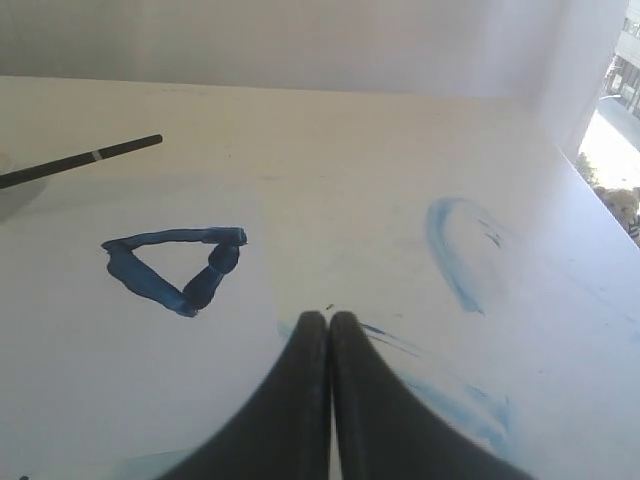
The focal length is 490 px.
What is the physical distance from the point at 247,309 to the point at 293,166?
215 mm

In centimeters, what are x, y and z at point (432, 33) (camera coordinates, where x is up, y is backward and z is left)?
(26.8, -71.8, -16.4)

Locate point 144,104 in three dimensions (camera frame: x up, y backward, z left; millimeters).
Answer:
(149, -649, 229)

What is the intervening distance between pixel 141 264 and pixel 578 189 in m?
0.430

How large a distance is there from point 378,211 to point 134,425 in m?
0.272

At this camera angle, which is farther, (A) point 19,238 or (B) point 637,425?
(A) point 19,238

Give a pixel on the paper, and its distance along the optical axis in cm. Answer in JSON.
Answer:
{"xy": [80, 369], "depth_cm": 30.3}

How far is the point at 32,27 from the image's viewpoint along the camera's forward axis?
75.0 cm

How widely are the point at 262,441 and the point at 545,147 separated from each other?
0.605 metres

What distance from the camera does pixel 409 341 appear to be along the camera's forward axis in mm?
332

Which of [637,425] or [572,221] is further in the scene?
[572,221]

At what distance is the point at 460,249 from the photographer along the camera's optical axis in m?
0.418

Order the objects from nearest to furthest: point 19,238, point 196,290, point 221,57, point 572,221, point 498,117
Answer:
point 196,290 → point 19,238 → point 572,221 → point 498,117 → point 221,57

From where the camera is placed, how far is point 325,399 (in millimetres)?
91

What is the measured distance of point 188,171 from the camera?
0.507 meters

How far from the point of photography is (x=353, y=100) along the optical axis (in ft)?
2.272

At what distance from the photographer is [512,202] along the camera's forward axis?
19.12 inches

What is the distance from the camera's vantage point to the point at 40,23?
747 millimetres
